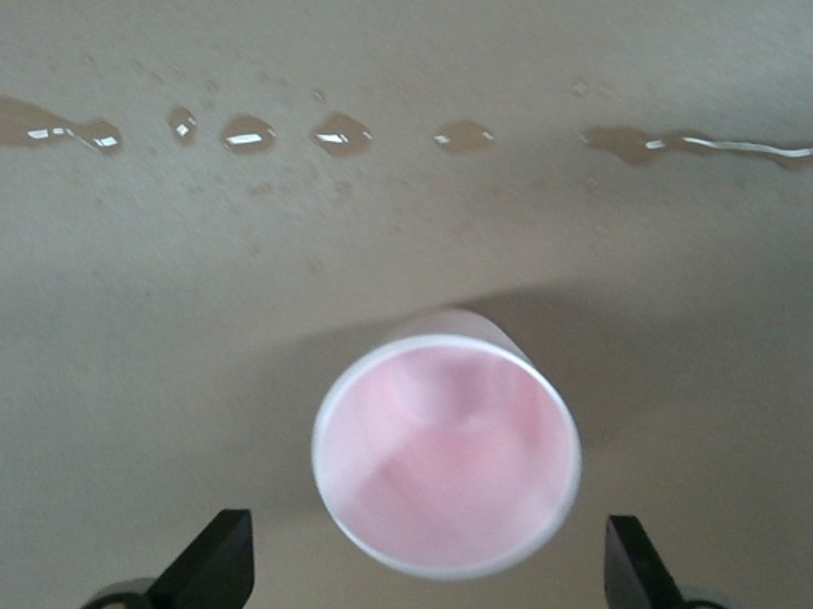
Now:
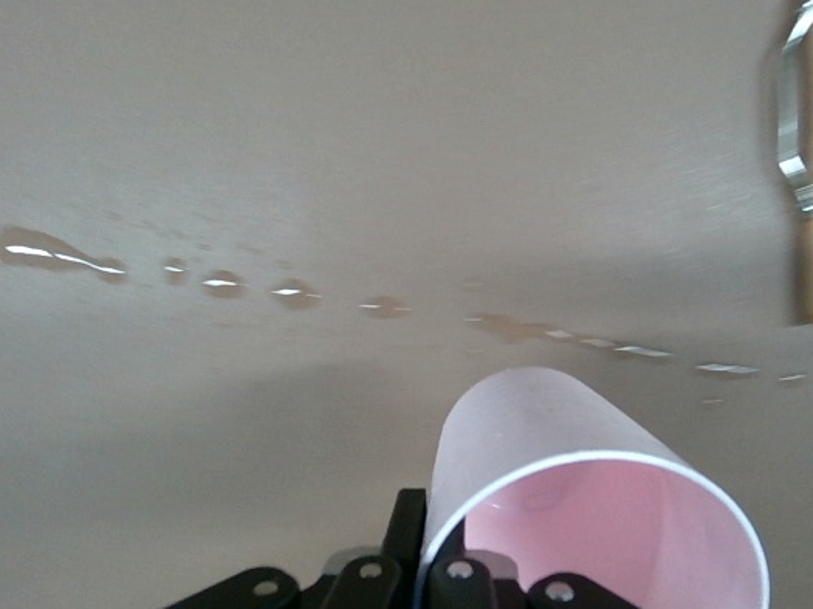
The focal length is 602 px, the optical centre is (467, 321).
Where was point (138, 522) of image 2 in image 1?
[201, 451]
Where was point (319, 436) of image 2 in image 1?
[401, 320]
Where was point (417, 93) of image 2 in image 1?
out of view
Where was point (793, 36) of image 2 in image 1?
out of view
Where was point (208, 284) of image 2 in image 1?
[228, 138]
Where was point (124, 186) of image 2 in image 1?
[95, 16]
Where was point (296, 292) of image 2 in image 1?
[343, 133]
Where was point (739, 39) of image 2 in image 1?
out of view
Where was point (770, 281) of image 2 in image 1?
out of view
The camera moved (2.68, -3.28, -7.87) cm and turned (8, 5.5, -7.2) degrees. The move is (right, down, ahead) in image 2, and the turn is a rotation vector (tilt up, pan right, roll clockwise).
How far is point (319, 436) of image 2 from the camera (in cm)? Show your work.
In image 1: (401, 320)
Lens distortion: small
Without the rotation = (401, 320) rotated by (-8, -5.5, 7.2) degrees = (336, 393)
Shift in y = 393 - 436 = -43 px
Pixels from centre = 393 - 321 = 72 px
Depth = (focal length * move down - pixels from centre * move ahead) / shift = (602 * (-3.28) - 72 * (-7.87)) / (-43) = (-1974.56 - (-566.64)) / (-43) = -1407.92 / (-43) = 32.7 cm
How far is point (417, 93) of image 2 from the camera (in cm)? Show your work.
In image 1: out of view, so can't triangulate
Depth: about 31.2 cm
